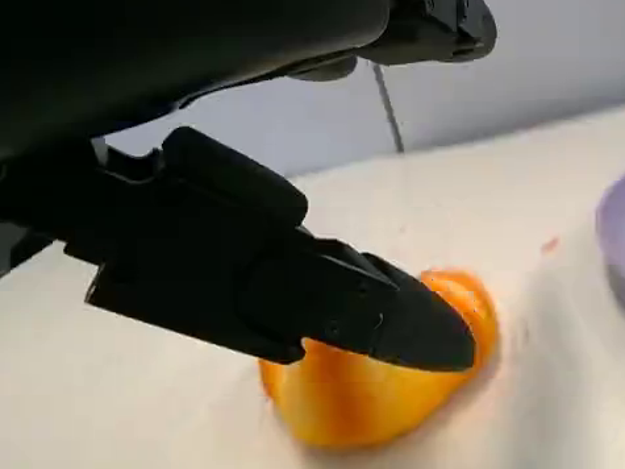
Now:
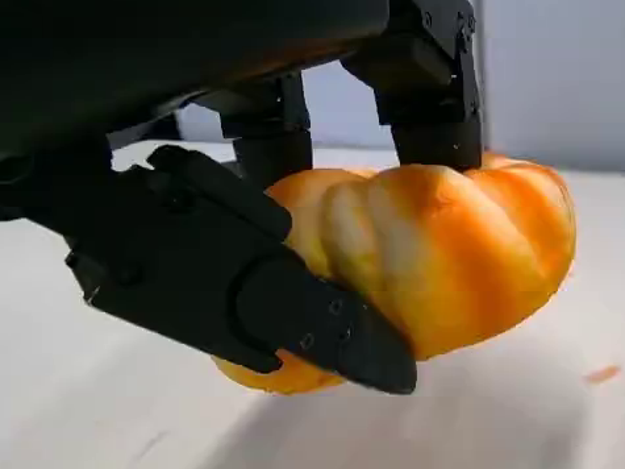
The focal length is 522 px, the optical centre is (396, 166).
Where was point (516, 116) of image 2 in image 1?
[419, 111]
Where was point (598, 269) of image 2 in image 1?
[520, 194]
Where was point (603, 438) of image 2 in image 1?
[564, 275]
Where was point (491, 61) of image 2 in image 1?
[388, 72]
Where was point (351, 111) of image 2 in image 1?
[279, 144]
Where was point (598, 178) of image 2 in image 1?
[493, 141]
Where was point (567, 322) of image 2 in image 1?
[515, 228]
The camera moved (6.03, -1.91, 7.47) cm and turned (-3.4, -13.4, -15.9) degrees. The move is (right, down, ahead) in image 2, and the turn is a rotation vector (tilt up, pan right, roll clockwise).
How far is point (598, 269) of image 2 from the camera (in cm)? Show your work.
Match in image 1: (520, 194)
Lens distortion: small
Corrected for the turn = (520, 194) rotated by (3.4, 13.4, 15.9) degrees = (647, 218)
Parallax in y = 218 - 269 = -51 px
Pixels from centre = 218 - 166 = 52 px
Depth = (focal length · move down - pixels from centre · move ahead) / parallax = (522 · (-1.91) - 52 · 7.47) / (-51) = (-997.02 - 388.44) / (-51) = -1385.46 / (-51) = 27.2 cm
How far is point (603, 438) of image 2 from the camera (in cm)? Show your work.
Match in image 1: (564, 275)
Lens distortion: small
Corrected for the turn = (564, 275) rotated by (3.4, 13.4, 15.9) degrees = (670, 316)
Parallax in y = 316 - 438 = -122 px
Pixels from centre = 316 - 166 = 150 px
Depth = (focal length · move down - pixels from centre · move ahead) / parallax = (522 · (-1.91) - 150 · 7.47) / (-122) = (-997.02 - 1120.5) / (-122) = -2117.52 / (-122) = 17.4 cm
